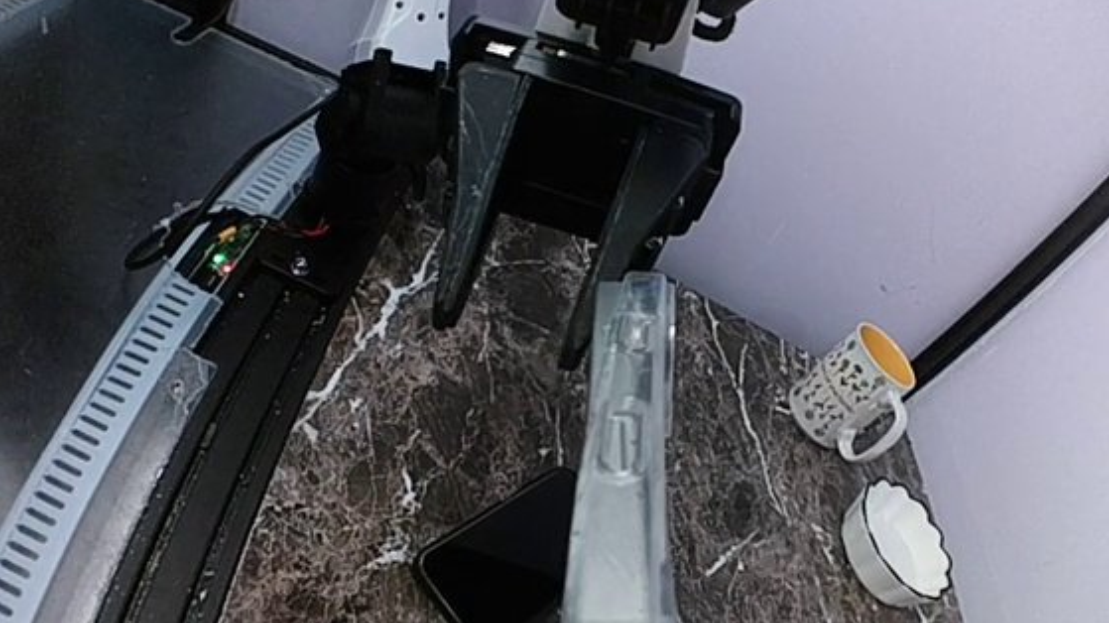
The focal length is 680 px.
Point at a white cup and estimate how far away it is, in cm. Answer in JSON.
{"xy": [860, 383], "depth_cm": 65.5}
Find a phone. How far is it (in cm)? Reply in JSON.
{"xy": [494, 576], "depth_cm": 39.2}
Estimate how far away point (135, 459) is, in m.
0.31
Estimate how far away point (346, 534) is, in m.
0.36
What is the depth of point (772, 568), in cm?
54.4
